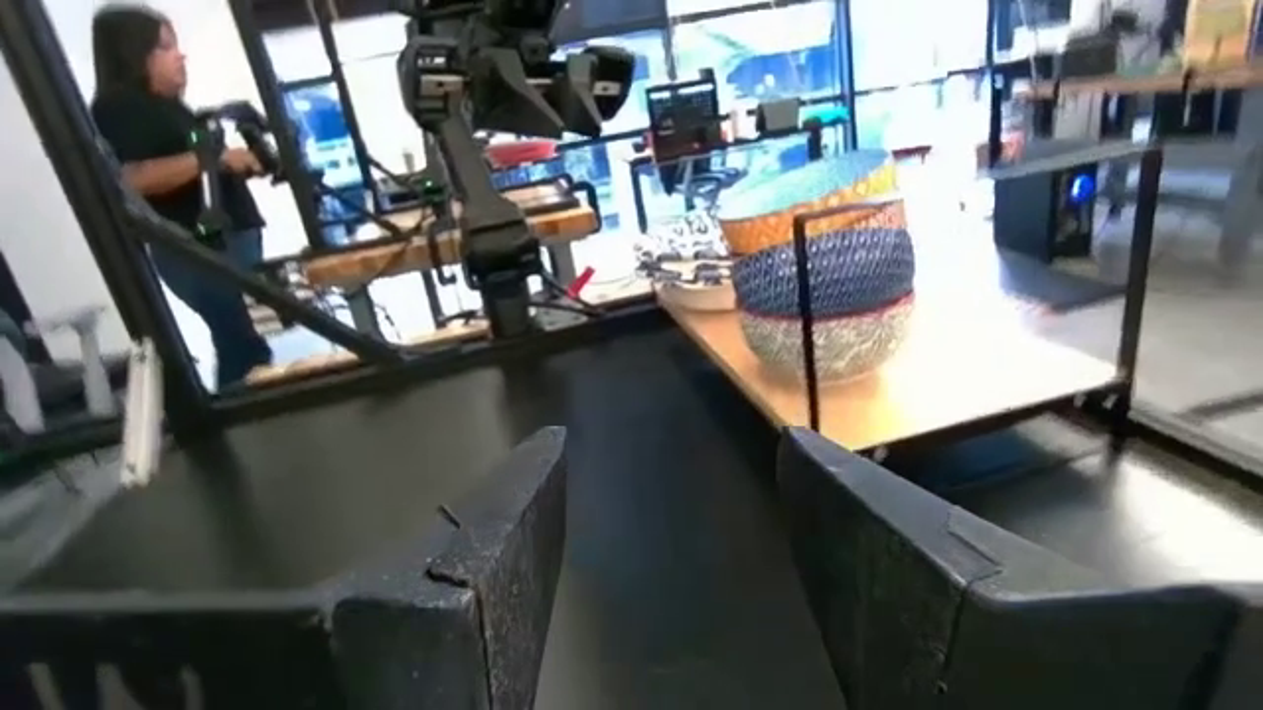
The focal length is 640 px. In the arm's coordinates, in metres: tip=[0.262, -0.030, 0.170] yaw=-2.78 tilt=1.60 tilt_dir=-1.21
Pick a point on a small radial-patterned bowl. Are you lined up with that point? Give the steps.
Small radial-patterned bowl: pixel (857, 338)
Where the gripper would land if it went straight down: below the picture
Gap right in the picture ~ 0.126 m
Gap up in the picture ~ 0.297 m
Picture right, in the arm's axes = (cos(yaw), sin(yaw)) = (cos(-2.78), sin(-2.78)) = (-0.935, -0.354)
Picture up, in the arm's axes = (-sin(yaw), cos(yaw)) = (0.354, -0.935)
Move = gap right * picture right + gap up * picture up = 0.126 * (-0.935, -0.354) + 0.297 * (0.354, -0.935) = (-0.013, -0.322) m
Target = tip + move = (0.262, -0.030) + (-0.013, -0.322) = (0.249, -0.352) m
Length of the move = sqrt((-0.013)**2 + (-0.322)**2) = 0.322 m
Lined up (within 0.02 m)? 0.322 >= 0.02, so no
